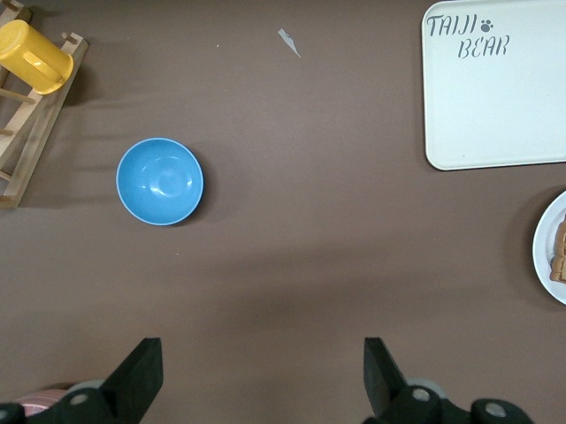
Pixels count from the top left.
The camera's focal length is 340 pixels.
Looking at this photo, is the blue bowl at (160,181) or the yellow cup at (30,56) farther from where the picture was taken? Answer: blue bowl
